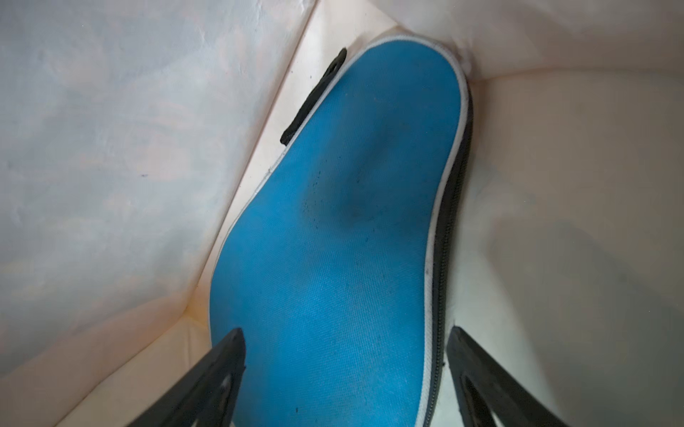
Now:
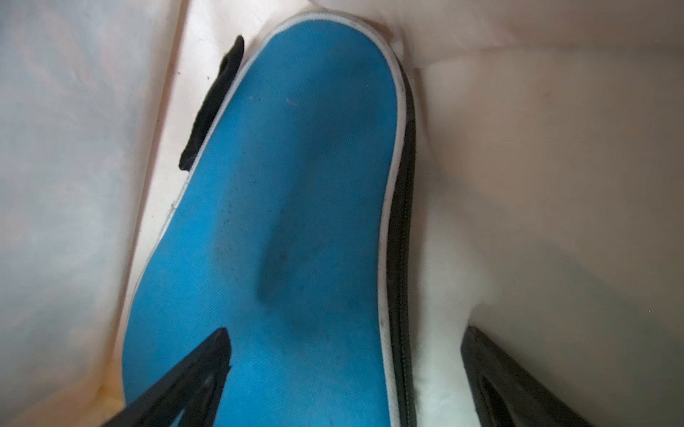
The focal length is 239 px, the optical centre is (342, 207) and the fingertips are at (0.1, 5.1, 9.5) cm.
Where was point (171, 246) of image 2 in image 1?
[266, 199]
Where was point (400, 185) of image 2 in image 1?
[455, 171]
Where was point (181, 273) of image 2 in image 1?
[271, 219]
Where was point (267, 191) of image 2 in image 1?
[350, 163]
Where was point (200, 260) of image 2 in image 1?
[289, 211]
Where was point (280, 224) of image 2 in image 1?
[356, 190]
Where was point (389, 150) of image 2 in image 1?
[449, 143]
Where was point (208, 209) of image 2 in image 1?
[300, 174]
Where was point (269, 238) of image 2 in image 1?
[346, 200]
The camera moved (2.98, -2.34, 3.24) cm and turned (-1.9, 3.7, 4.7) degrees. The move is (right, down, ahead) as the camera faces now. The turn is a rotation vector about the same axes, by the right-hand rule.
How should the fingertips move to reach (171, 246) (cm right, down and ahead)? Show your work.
Same point in image 1: (266, 199)
Lens distortion: small
Corrected for the turn = (266, 199) rotated by (1.9, -3.7, -4.7) degrees = (248, 198)
Parallax in x = 248 − 171 = 77 px
Pixels from centre = 248 − 342 = -94 px
Depth = (focal length × move right − pixels from centre × move ahead) / parallax = (239 × 2.98 − (-94) × 3.24) / 77 = (712.22 − (-304.56)) / 77 = 1016.78 / 77 = 13.2 cm
Right of the camera ≈ -9.5 cm
Down from the camera ≈ 2.0 cm
Offset = (right, down, depth) − fingertips = (-9.5, 2.0, 13.2) − (0.1, 5.1, 9.5) = (-9.6, -3.1, 3.7) cm
Would the fingertips close on that exact spot? no
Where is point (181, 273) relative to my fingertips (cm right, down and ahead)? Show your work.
Same point in image 1: (271, 219)
Lens distortion: small
Corrected for the turn = (271, 219) rotated by (1.9, -3.7, -4.7) degrees = (255, 218)
Parallax in x = 255 − 181 = 74 px
Pixels from centre = 255 − 342 = -87 px
Depth = (focal length × move right − pixels from centre × move ahead) / parallax = (239 × 2.98 − (-87) × 3.24) / 74 = (712.22 − (-281.88)) / 74 = 994.1 / 74 = 13.4 cm
Right of the camera ≈ -9.1 cm
Down from the camera ≈ 3.4 cm
Offset = (right, down, depth) − fingertips = (-9.1, 3.4, 13.4) − (0.1, 5.1, 9.5) = (-9.2, -1.7, 3.9) cm
Would the fingertips close on that exact spot? no
